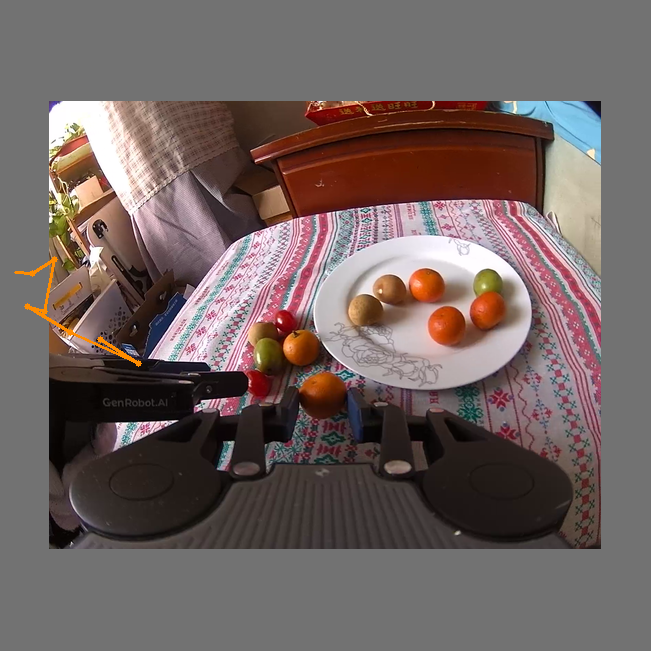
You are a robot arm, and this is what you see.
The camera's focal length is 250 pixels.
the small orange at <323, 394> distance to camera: 13.9 cm
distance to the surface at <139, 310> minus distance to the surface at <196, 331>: 20.0 cm
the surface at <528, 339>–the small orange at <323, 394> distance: 17.1 cm
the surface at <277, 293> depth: 30.2 cm
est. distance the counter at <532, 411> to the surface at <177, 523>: 19.5 cm
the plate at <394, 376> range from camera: 16.9 cm
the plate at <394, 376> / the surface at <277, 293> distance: 18.5 cm
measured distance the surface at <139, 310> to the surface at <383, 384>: 59.0 cm
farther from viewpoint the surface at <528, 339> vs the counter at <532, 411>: the surface at <528, 339>
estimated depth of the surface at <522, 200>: 27.8 cm
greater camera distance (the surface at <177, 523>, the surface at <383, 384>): the surface at <383, 384>
